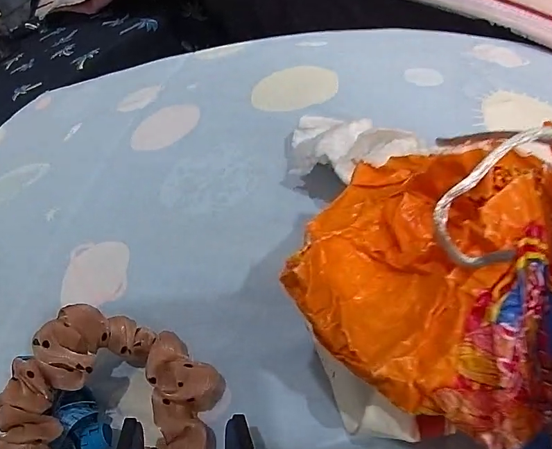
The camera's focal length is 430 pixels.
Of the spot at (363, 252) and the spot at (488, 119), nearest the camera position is the spot at (363, 252).
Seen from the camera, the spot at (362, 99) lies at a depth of 23.1 centimeters.
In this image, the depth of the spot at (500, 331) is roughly 7.6 centimeters.
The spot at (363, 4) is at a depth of 34.4 centimeters.
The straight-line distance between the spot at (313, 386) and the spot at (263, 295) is 4.0 centimeters.
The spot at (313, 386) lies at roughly 13.2 centimeters from the camera.
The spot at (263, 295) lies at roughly 15.8 centimeters from the camera.
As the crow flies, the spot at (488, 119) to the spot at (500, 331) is 16.8 centimeters.
